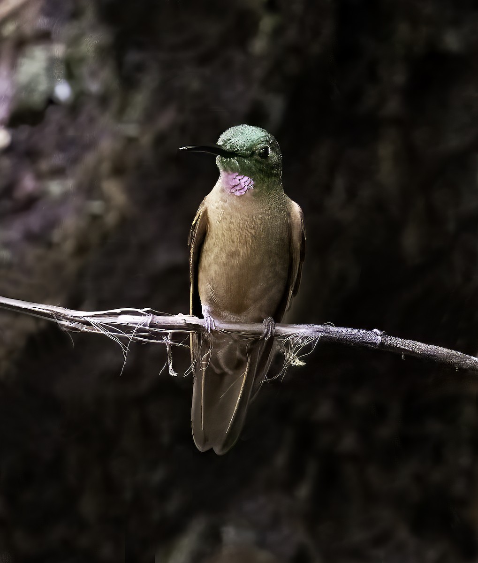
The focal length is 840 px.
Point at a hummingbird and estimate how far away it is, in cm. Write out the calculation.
Position in the image: (240, 278)
Edges: (220, 453), (258, 127)
Size in the image = sqrt((258 - 220)^2 + (453 - 127)^2) = 328 px
Actual size: about 10.6 cm
Depth = focal length * actual size / size in the image = 840 * 10.6 / 328 = 27.1 cm
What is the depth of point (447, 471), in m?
0.277
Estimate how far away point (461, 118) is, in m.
0.279
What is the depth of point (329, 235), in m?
0.285
